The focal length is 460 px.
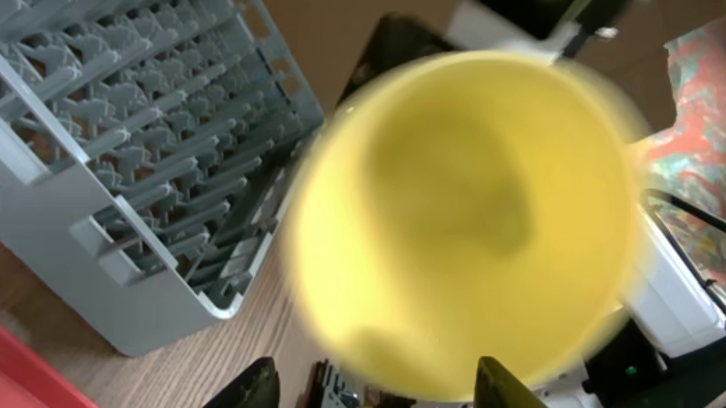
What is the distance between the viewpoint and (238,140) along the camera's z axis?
59.8 cm

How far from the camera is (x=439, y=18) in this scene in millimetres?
774

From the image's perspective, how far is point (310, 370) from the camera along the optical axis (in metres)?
0.636

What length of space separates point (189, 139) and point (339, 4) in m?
0.388

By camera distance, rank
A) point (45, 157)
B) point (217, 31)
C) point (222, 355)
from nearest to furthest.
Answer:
1. point (45, 157)
2. point (222, 355)
3. point (217, 31)

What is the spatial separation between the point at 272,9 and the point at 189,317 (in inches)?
23.21

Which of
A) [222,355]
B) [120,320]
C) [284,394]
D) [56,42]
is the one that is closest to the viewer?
[120,320]

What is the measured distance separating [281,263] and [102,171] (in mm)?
293

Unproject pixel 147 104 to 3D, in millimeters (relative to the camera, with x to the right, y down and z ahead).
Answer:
(-232, -107, 497)

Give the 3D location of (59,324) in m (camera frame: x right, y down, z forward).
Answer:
(-0.234, 0.093, 0.353)

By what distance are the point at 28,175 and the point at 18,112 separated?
44 millimetres

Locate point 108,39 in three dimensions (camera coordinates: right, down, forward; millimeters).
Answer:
(-264, -170, 483)

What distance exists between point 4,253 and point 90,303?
67 millimetres

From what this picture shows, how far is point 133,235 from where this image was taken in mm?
333

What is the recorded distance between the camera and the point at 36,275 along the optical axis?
1.152 ft

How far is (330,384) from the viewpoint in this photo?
61.4 centimetres

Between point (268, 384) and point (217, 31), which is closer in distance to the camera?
point (268, 384)

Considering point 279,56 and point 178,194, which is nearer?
point 178,194

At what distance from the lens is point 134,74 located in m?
0.502

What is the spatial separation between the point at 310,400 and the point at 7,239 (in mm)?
403

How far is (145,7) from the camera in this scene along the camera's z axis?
548mm

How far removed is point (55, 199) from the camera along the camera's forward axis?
0.317m
